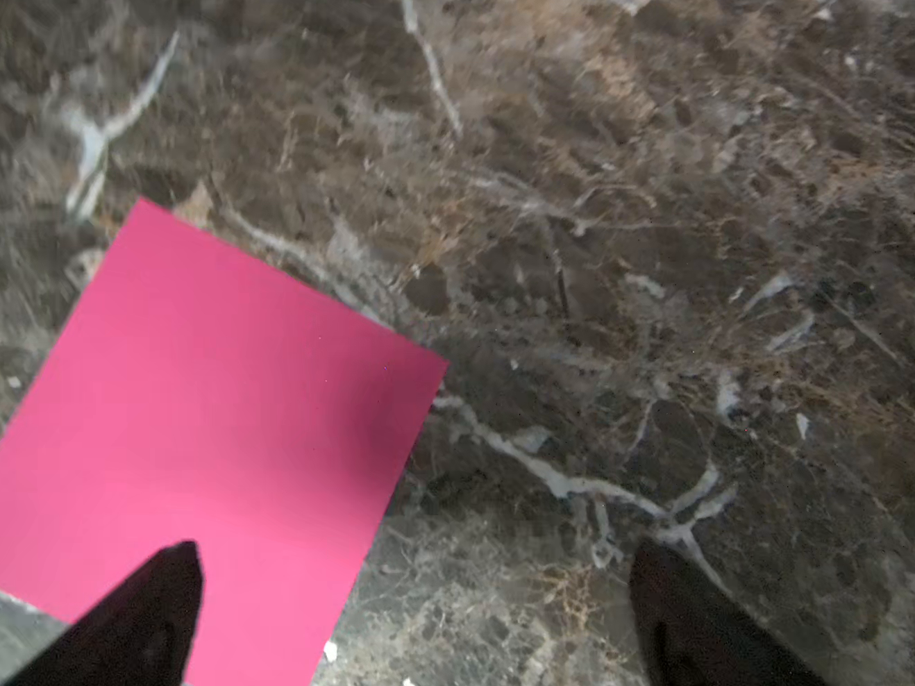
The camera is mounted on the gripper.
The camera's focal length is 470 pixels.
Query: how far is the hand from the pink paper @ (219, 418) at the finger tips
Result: I estimate 8.9 centimetres.
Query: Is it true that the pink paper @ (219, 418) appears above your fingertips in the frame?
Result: Yes.
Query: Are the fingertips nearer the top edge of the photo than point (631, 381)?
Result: No.
